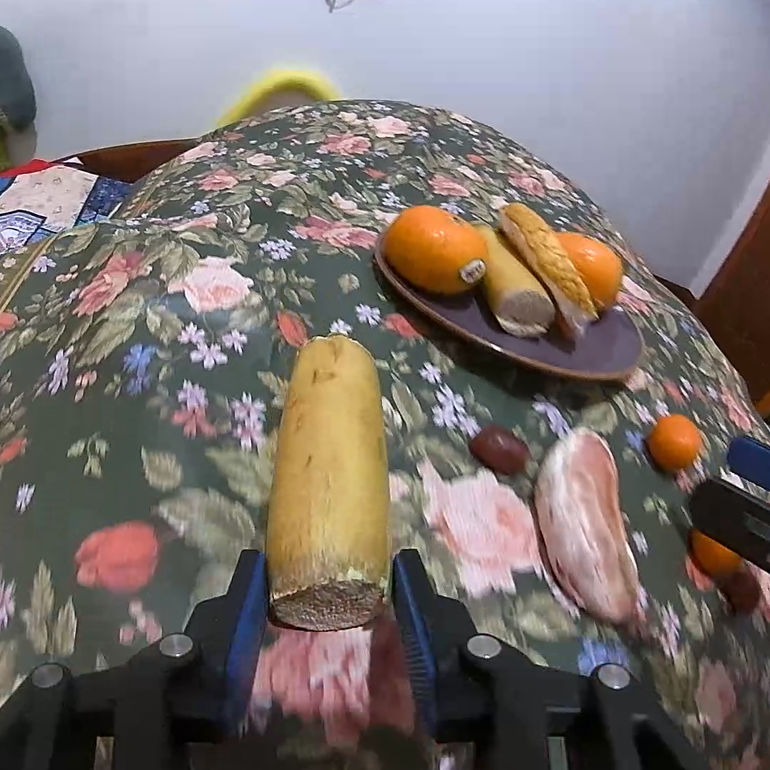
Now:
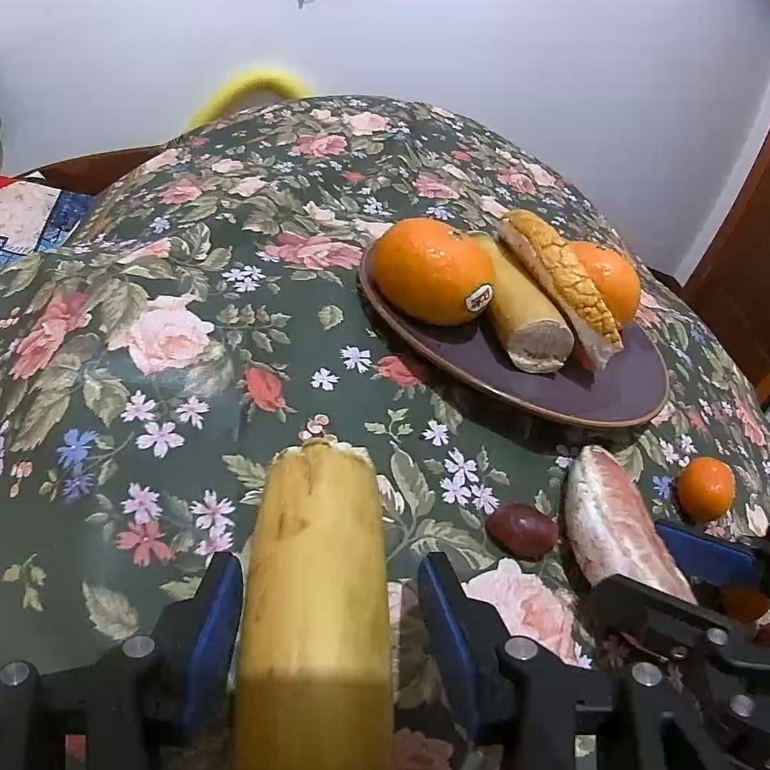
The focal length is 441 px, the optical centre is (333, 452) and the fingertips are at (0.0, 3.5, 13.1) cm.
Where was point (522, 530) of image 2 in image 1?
[499, 447]
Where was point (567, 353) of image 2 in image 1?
[548, 321]
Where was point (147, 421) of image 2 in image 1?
[199, 343]
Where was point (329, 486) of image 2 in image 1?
[349, 360]
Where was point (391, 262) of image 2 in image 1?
[398, 239]
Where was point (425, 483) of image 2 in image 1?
[419, 407]
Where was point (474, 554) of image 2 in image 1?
[457, 463]
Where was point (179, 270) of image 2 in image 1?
[224, 239]
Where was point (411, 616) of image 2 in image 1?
[403, 500]
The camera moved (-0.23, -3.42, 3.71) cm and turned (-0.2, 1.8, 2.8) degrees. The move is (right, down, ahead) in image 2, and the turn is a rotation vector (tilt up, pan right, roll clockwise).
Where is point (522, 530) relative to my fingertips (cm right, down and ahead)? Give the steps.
In image 1: (499, 447)
Lens distortion: too large to triangulate
Depth ~ 14.2 cm
Right of the camera ~ 6.6 cm
Down from the camera ~ 2.7 cm
Offset = (right, down, depth) - fingertips = (6.6, 2.7, 14.2) - (0.0, 3.5, 13.1) = (6.6, -0.8, 1.1) cm
Would the fingertips close on that exact spot? no
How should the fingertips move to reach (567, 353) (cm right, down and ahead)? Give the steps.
In image 1: (548, 321)
Lens distortion: too large to triangulate
Depth ~ 19.4 cm
Right of the camera ~ 11.7 cm
Down from the camera ~ -5.0 cm
Offset = (right, down, depth) - fingertips = (11.7, -5.0, 19.4) - (0.0, 3.5, 13.1) = (11.7, -8.5, 6.3) cm
Would the fingertips close on that exact spot? no
